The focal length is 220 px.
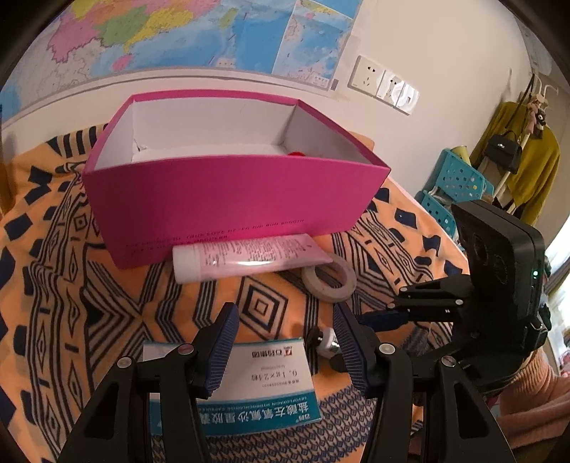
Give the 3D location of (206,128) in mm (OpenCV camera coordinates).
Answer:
(-134, -207, 312)

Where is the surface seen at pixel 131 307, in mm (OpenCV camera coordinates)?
(-121, 45, 137)

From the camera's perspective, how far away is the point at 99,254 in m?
0.16

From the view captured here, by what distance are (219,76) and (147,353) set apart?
1.345 feet

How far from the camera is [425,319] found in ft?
0.51

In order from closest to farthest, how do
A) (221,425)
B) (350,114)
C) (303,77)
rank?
(221,425) → (303,77) → (350,114)

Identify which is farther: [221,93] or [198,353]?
[221,93]

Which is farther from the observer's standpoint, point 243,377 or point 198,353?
point 243,377

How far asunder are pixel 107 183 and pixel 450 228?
98.8cm

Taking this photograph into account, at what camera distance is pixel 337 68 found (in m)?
0.33

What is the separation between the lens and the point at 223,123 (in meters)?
0.32

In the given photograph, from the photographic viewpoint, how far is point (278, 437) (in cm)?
11.3

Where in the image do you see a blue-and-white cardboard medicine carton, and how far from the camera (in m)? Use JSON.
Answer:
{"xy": [257, 388], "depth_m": 0.122}

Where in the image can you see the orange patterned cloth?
(89, 321)

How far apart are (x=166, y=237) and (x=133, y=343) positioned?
0.301ft

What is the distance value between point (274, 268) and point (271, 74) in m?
0.36

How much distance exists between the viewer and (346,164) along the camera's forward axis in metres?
0.19

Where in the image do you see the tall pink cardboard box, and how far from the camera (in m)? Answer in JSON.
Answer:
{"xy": [232, 199], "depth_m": 0.165}

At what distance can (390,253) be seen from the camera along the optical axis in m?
0.29

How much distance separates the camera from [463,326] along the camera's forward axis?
11.5 cm
